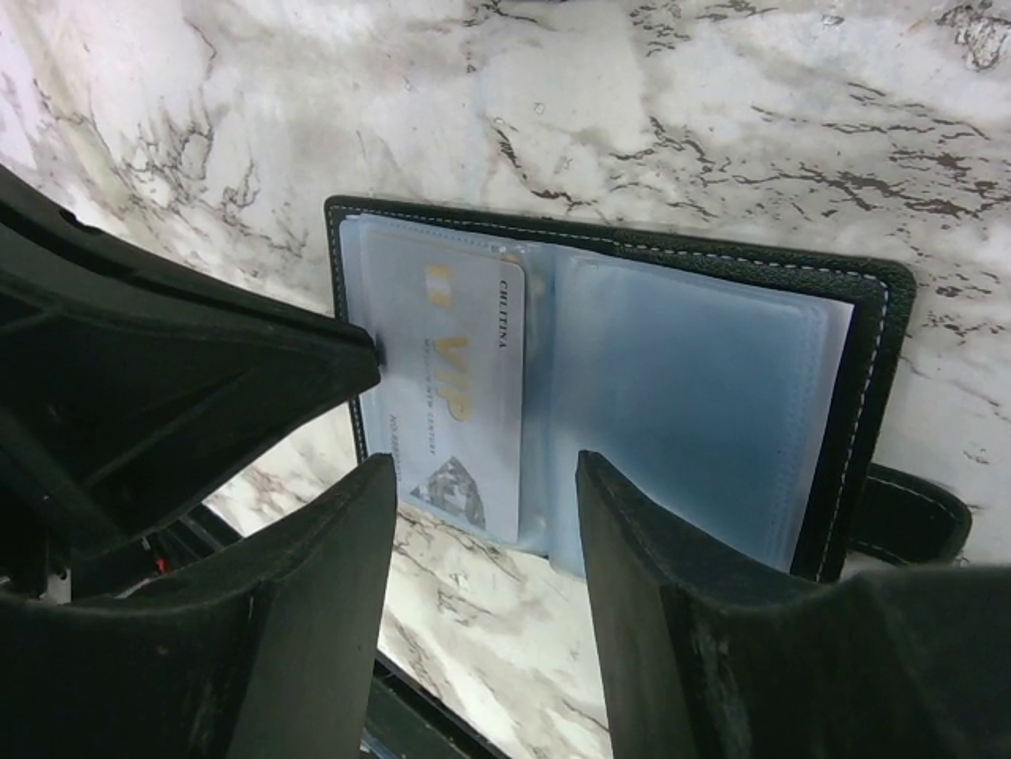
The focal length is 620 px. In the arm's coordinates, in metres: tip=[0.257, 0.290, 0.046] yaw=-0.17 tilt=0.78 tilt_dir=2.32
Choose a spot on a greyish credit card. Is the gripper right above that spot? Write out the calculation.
Greyish credit card: pixel (436, 299)
Where the gripper would land: (540, 427)
Gap right in the image ~ -0.033 m
Gap up in the image ~ 0.030 m
Image right, in the arm's axes = (cos(yaw), sin(yaw)) = (cos(-0.17), sin(-0.17)) = (0.986, -0.169)
Image up, in the arm's axes = (-sin(yaw), cos(yaw)) = (0.169, 0.986)
Move = gap right * image right + gap up * image up = -0.033 * (0.986, -0.169) + 0.030 * (0.169, 0.986) = (-0.027, 0.035) m
New position = tip + move = (0.257, 0.290) + (-0.027, 0.035) = (0.230, 0.325) m
Distance to move = sqrt((-0.027)**2 + 0.035**2) = 0.044 m
Lined up (within 0.02 m)? 0.044 >= 0.02, so no
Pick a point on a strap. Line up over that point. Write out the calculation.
Strap: pixel (910, 522)
Where the gripper would land: (540, 427)
Gap right in the image ~ 0.085 m
Gap up in the image ~ 0.003 m
Image right, in the arm's axes = (cos(yaw), sin(yaw)) = (cos(-0.17), sin(-0.17)) = (0.986, -0.169)
Image up, in the arm's axes = (-sin(yaw), cos(yaw)) = (0.169, 0.986)
Move = gap right * image right + gap up * image up = 0.085 * (0.986, -0.169) + 0.003 * (0.169, 0.986) = (0.084, -0.011) m
New position = tip + move = (0.257, 0.290) + (0.084, -0.011) = (0.341, 0.279) m
Distance to move = sqrt(0.084**2 + (-0.011)**2) = 0.085 m
Lined up before moving (within 0.02 m)? 0.085 >= 0.02, so no
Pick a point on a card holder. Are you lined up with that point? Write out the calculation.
Card holder: pixel (875, 288)
Where the gripper would land: (540, 427)
Gap right in the image ~ 0.070 m
Gap up in the image ~ 0.049 m
Image right, in the arm's axes = (cos(yaw), sin(yaw)) = (cos(-0.17), sin(-0.17)) = (0.986, -0.169)
Image up, in the arm's axes = (-sin(yaw), cos(yaw)) = (0.169, 0.986)
Move = gap right * image right + gap up * image up = 0.070 * (0.986, -0.169) + 0.049 * (0.169, 0.986) = (0.077, 0.036) m
New position = tip + move = (0.257, 0.290) + (0.077, 0.036) = (0.334, 0.326) m
Distance to move = sqrt(0.077**2 + 0.036**2) = 0.085 m
Lined up (within 0.02 m)? 0.085 >= 0.02, so no
